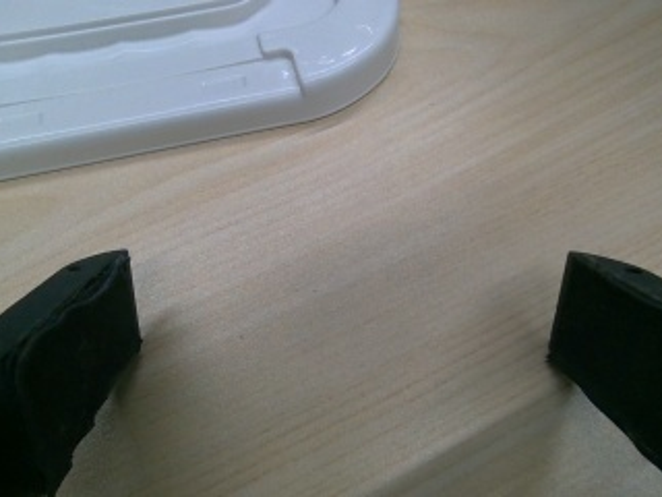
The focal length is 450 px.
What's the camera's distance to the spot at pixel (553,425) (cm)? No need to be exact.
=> 9 cm
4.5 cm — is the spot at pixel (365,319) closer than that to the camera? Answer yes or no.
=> no
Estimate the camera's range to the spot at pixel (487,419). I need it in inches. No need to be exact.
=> 4 in
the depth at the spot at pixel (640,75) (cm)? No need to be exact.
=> 14 cm
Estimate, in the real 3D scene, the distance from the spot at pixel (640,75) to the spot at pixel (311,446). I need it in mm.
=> 144 mm
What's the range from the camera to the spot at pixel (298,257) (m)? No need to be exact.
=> 0.11 m
